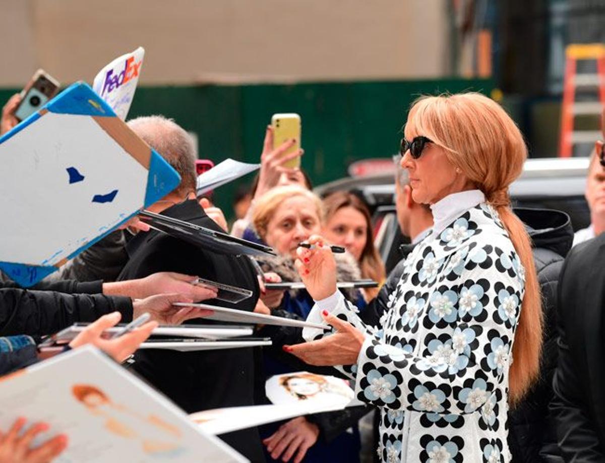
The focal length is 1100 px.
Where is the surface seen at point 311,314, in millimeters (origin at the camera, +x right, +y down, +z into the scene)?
(29, 259, 3420)

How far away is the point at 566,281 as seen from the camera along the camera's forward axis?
3217 mm

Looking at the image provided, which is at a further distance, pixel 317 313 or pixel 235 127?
pixel 235 127

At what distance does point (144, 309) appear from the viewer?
10.5 feet

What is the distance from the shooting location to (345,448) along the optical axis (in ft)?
15.5

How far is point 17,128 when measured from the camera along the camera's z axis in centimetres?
253

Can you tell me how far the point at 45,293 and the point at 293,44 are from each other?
578 inches

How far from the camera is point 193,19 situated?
56.2ft

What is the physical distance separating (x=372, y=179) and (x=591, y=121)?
12365 millimetres

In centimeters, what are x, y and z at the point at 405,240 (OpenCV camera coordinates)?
(50, 4, 539)

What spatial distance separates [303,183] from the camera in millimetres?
5820

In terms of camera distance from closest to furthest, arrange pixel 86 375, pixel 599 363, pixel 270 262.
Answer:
pixel 86 375 < pixel 599 363 < pixel 270 262

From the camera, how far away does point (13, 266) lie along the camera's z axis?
2.83 m

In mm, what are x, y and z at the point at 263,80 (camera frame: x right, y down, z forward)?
(-574, -2241, 16438)

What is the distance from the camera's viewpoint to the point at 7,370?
8.23 ft

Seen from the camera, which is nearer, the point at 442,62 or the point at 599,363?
the point at 599,363

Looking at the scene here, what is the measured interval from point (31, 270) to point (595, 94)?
18513 millimetres

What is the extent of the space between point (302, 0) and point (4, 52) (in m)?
4.72

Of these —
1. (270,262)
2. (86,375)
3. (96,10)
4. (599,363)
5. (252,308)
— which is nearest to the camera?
(86,375)

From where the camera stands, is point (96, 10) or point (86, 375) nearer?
point (86, 375)

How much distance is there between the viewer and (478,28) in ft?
76.8

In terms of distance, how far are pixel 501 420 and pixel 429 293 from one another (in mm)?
441

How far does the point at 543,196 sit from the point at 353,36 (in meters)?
11.8
